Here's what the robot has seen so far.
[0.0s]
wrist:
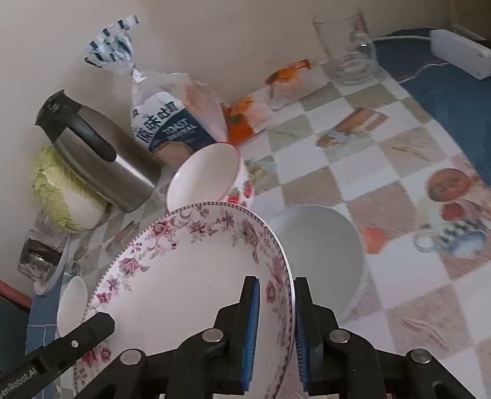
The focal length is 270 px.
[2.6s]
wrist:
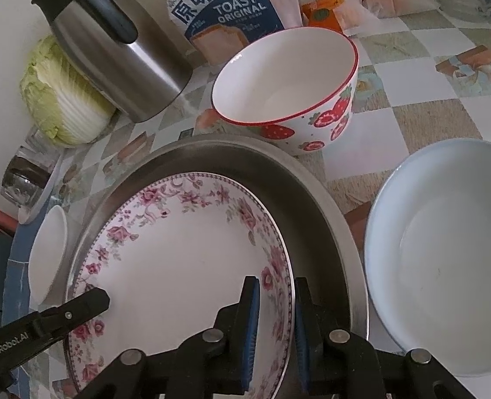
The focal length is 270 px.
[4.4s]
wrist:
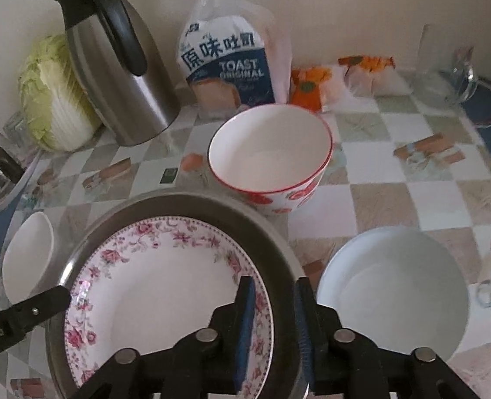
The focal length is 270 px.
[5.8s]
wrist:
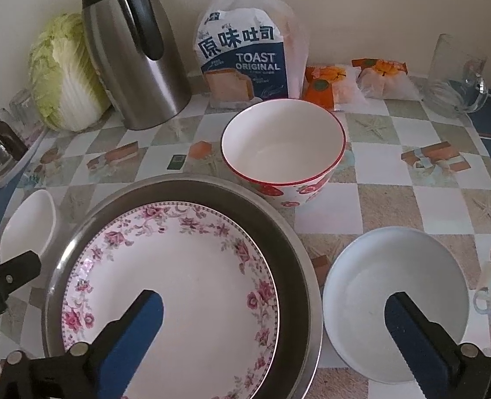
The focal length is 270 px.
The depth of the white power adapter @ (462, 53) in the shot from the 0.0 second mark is 25.5 cm.
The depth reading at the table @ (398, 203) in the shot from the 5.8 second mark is 24.4 cm.
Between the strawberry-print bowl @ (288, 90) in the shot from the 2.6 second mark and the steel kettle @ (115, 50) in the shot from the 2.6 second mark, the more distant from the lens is the steel kettle.
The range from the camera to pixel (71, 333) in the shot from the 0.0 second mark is 14.0 cm.
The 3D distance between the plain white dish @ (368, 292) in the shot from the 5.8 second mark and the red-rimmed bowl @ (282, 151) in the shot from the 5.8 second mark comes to 17.0 cm.
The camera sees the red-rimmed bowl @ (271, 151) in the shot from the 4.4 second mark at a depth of 28.5 cm.
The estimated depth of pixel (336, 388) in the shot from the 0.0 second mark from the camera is 6.0 cm.
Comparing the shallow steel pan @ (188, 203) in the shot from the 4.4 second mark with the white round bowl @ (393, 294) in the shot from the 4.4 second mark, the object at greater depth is the shallow steel pan.
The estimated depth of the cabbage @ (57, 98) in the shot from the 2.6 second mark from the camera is 31.6 cm.
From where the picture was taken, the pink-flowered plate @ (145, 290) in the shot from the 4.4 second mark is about 21.4 cm away.
